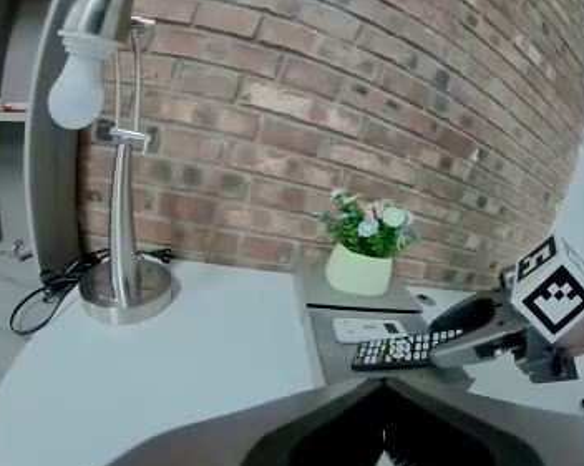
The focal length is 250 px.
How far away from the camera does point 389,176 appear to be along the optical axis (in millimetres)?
522

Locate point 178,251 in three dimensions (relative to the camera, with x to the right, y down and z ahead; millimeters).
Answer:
(-240, 35, 544)

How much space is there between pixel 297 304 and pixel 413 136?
432 mm

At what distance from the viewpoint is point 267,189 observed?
20.33 inches

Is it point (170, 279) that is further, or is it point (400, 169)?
point (400, 169)

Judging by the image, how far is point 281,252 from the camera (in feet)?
1.852

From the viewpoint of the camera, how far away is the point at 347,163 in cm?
50.8

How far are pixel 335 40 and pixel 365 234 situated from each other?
1.236ft

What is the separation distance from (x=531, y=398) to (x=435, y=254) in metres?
0.432

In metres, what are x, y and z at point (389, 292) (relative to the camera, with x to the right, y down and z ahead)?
(0.192, 0.122, 0.472)

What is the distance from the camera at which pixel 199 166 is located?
0.492 metres

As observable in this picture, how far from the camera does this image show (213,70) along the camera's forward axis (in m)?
0.434

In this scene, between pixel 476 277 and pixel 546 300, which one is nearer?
pixel 546 300

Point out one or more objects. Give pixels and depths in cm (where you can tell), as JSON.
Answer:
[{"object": "black remote", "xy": [403, 349], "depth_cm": 26.5}, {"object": "chrome desk lamp", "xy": [121, 219]}]

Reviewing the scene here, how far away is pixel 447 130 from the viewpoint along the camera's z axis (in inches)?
19.25

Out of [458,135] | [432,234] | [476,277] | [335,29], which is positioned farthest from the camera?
[476,277]

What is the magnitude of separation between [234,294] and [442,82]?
0.620m

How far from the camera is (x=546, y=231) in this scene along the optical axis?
2.032ft
